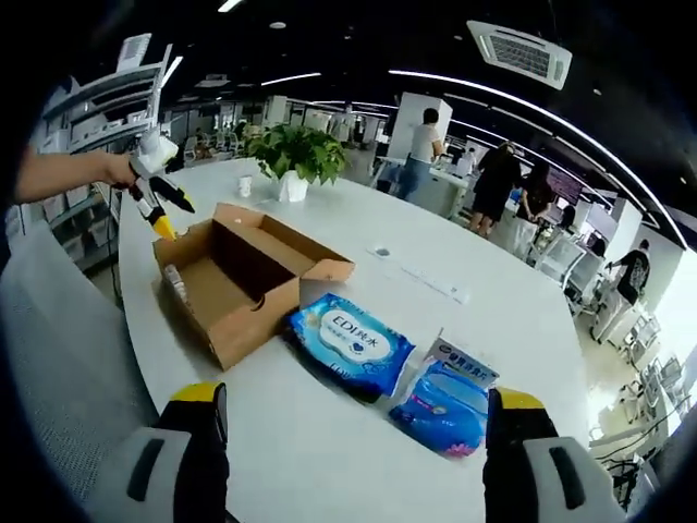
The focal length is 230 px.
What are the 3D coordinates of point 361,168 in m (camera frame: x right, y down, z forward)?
(0.107, -2.895, 5.420)

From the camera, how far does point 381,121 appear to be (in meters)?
5.210

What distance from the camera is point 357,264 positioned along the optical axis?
550mm

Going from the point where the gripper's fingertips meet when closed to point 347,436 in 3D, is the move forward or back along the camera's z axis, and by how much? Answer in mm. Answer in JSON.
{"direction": "forward", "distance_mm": 108}

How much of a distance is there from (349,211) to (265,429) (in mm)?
752

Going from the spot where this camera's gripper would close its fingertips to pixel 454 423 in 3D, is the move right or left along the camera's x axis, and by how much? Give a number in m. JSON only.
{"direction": "right", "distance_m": 0.108}

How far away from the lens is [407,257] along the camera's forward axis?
628mm

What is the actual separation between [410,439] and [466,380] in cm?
10.7

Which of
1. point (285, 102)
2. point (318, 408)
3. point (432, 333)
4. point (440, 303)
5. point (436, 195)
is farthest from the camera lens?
point (285, 102)

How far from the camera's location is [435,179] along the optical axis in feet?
9.645

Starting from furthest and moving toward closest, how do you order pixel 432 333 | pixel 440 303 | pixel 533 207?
pixel 533 207, pixel 440 303, pixel 432 333

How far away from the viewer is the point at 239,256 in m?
0.403

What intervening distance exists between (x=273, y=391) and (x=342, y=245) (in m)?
0.426

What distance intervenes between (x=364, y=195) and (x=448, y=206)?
2601 millimetres

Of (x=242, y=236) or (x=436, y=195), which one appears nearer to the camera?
(x=242, y=236)

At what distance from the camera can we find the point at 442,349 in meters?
0.317

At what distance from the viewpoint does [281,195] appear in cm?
79.0

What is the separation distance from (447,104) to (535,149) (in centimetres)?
269.0

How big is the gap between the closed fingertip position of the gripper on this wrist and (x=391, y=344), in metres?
0.203

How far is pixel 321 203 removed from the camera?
0.860 meters

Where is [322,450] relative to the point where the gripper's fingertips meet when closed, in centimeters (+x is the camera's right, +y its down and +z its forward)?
(-5.1, 14.3, 8.7)

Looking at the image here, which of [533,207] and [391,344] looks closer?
[391,344]

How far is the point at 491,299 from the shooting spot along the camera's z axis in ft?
1.797

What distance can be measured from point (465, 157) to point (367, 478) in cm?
613.1

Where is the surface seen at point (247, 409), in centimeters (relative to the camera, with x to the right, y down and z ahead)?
(-13.7, 16.1, 23.4)

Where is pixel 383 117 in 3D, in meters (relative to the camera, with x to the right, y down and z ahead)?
(0.744, -4.522, 5.153)

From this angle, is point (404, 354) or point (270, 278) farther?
point (270, 278)
